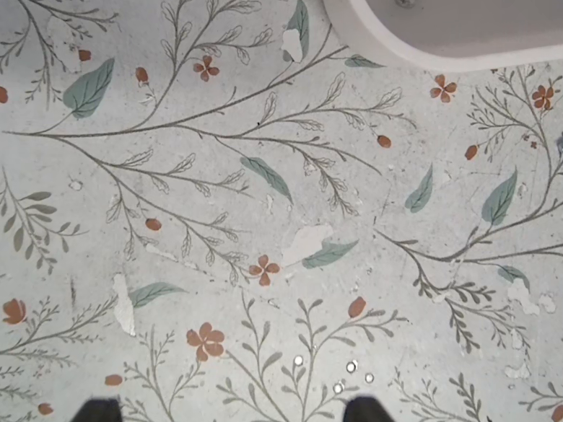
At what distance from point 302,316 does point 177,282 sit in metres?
0.07

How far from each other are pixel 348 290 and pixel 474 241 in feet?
0.24

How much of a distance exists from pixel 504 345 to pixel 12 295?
10.42 inches

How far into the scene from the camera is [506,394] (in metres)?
0.29

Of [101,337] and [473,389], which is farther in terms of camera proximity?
[473,389]

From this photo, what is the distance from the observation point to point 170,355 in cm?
26.0

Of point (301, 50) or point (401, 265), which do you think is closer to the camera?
point (301, 50)

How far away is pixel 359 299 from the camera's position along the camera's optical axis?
273 millimetres

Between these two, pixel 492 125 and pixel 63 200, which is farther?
pixel 492 125

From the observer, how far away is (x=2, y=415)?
0.817ft

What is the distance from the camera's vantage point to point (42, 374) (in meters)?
0.25

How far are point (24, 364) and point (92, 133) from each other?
0.12m

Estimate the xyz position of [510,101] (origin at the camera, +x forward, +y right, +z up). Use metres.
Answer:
(0.272, 0.124, 0.058)

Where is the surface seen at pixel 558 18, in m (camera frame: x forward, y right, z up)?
(0.267, 0.150, 0.100)

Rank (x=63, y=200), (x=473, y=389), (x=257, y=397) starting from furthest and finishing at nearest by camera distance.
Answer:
(x=473, y=389), (x=257, y=397), (x=63, y=200)

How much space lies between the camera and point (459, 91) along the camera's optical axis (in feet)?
0.87

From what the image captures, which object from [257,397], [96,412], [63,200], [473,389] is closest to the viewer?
[96,412]

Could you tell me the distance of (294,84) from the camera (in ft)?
0.83

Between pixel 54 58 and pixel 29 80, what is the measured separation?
16 millimetres

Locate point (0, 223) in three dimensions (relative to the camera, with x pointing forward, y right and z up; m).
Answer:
(0.236, -0.141, -0.005)

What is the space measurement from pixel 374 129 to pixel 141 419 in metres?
0.19

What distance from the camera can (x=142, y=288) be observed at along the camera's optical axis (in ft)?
0.83

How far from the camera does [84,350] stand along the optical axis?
0.825ft
